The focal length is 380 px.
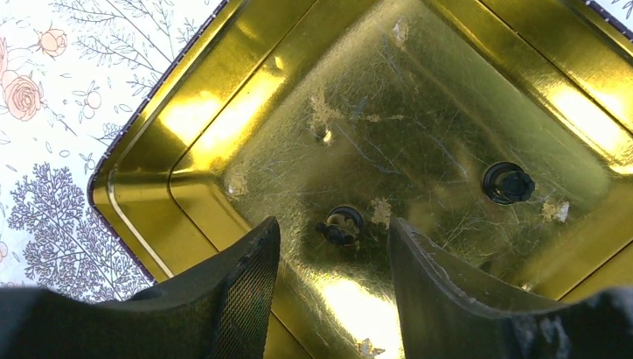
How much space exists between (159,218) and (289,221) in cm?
5.9

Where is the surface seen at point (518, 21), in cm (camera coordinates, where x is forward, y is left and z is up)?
(14.0, -7.8, 6.1)

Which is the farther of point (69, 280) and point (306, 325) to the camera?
point (69, 280)

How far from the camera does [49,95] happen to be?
22.9 cm

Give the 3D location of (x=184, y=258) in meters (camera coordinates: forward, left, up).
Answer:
(0.169, 0.058, -0.035)

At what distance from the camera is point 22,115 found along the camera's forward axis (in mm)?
235

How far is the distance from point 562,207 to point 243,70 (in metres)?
0.151

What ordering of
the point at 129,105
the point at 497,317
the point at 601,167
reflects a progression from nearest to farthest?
1. the point at 497,317
2. the point at 601,167
3. the point at 129,105

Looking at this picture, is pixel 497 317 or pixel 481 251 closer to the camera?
pixel 497 317

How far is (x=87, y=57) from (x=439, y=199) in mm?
207

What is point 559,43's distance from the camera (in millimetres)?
130

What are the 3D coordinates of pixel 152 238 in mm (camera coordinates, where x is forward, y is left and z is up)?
(162, 69, -25)

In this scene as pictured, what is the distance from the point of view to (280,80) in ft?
0.598

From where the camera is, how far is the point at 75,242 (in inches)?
8.98

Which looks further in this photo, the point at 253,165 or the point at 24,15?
the point at 24,15

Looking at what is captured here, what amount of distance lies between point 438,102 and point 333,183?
0.059 m

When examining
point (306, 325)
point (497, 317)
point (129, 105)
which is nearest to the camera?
point (497, 317)

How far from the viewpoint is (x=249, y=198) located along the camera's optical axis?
0.623ft

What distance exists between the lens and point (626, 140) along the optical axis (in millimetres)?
141

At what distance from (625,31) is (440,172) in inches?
3.18

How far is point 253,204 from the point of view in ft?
0.621

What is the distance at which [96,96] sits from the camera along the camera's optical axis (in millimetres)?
219

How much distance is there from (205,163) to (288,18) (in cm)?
8.1
